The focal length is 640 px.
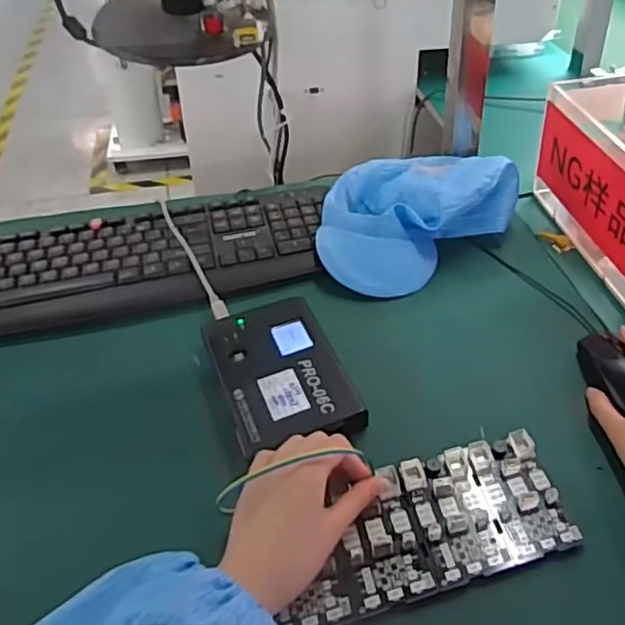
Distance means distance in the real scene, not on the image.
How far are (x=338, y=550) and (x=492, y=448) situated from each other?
0.144m

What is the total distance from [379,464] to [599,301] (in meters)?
0.326

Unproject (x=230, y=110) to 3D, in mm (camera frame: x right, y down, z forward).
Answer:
(-131, -332, 1047)

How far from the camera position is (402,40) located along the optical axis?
104.9cm

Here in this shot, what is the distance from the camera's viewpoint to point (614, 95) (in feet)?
2.437

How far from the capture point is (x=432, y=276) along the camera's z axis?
68.8 centimetres

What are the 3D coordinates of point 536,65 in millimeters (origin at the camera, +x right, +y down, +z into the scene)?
(430, -473, 1131)

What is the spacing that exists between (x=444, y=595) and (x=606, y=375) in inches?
9.17

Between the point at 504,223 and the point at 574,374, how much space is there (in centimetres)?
21.4

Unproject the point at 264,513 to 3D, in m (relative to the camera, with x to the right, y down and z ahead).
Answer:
(-0.027, 0.128, 0.453)

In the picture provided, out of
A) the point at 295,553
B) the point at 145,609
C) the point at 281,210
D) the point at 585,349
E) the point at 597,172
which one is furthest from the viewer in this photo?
the point at 281,210

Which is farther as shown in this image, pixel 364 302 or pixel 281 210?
pixel 281 210

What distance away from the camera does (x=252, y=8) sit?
24.13 inches

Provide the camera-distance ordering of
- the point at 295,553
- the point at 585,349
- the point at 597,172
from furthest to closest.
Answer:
the point at 597,172 > the point at 585,349 > the point at 295,553

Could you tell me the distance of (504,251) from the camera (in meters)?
0.710

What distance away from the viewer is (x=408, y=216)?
67.8 cm

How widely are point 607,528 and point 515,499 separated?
6.9 centimetres

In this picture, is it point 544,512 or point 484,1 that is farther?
point 484,1

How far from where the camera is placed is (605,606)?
0.436 metres

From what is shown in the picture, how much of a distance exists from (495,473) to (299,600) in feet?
0.554

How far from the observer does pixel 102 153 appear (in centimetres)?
228.0

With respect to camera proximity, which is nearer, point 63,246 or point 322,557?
point 322,557

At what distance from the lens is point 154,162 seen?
7.323ft
